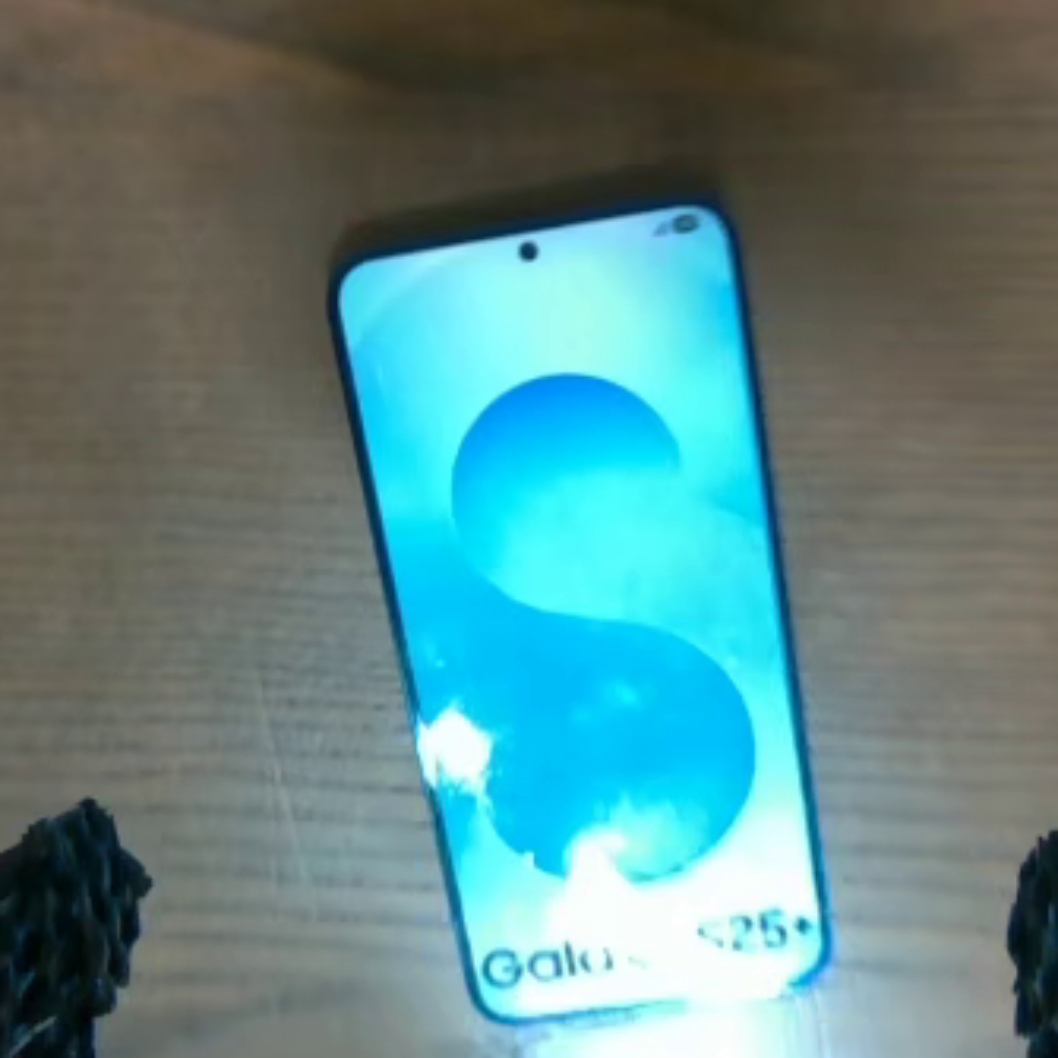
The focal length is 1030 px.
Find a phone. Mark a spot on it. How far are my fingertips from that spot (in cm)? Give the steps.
Where the fingertips would meet: at (561, 895), depth ≈ 9.5 cm
Phone: at (541, 336), depth ≈ 18.3 cm
Ahead = object depth - fingertip depth = 18.3 - 9.5 = 8.8 cm
Right of the fingertips ≈ -0.4 cm
Down from the fingertips ≈ -6.9 cm
Straight-line distance = √(ahead² + right² + down²) = √(8.8² + (-0.4)² + (-6.9)²) = 11.2 cm
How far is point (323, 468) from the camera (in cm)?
19.5
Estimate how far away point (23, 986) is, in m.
0.087
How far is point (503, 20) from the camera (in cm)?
18.2
